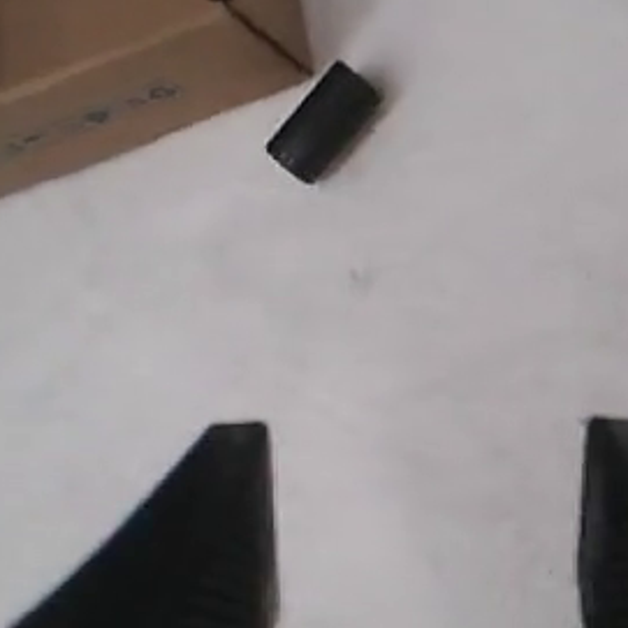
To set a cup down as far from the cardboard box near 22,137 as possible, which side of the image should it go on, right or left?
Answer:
Right
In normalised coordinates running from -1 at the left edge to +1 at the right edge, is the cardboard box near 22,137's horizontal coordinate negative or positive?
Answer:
Negative
